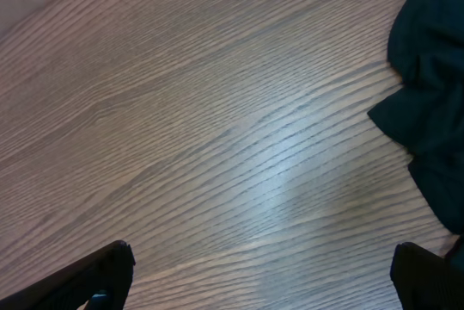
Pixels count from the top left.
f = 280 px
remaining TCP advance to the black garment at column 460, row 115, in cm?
16.6 cm
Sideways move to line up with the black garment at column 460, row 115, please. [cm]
right: 17.4 cm
